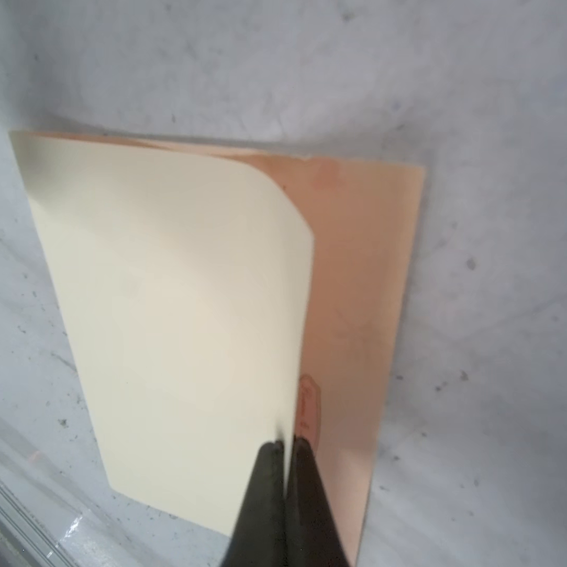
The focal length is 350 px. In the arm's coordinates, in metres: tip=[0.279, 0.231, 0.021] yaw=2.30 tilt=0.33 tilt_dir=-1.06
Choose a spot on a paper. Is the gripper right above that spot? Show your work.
Paper: at (179, 243)
Going straight down, the gripper lands at: (297, 433)
Gap right in the image ≈ -0.031 m
Gap up in the image ≈ 0.053 m
Image right, in the arm's axes = (cos(yaw), sin(yaw)) = (cos(2.30), sin(2.30)) = (-0.666, 0.746)
Image up, in the arm's axes = (-sin(yaw), cos(yaw)) = (-0.746, -0.666)
Move = gap right × image right + gap up × image up = -0.031 × (-0.666, 0.746) + 0.053 × (-0.746, -0.666) = (-0.019, -0.058) m
Goal = tip + move = (0.279, 0.231) + (-0.019, -0.058) = (0.260, 0.173) m
Length of the move = √((-0.019)² + (-0.058)²) = 0.061 m
Lined up (within 0.02 m)? 0.061 ≥ 0.02, so no
